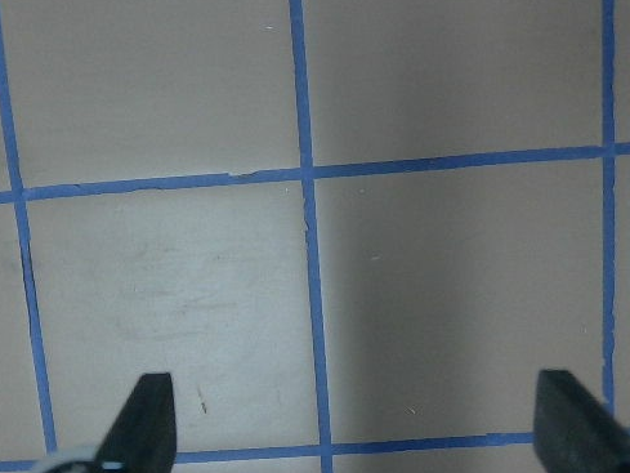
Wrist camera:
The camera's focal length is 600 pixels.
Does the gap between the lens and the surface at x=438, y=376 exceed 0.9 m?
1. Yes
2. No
2. No
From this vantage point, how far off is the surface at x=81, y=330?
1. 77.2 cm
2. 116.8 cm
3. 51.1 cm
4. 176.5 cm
3. 51.1 cm
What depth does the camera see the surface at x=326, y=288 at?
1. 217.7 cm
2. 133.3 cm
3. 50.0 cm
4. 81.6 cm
3. 50.0 cm
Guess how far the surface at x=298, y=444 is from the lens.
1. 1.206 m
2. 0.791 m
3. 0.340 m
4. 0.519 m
4. 0.519 m
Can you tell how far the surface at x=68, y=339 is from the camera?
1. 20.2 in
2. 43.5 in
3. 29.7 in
1. 20.2 in
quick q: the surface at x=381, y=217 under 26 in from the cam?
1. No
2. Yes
2. Yes
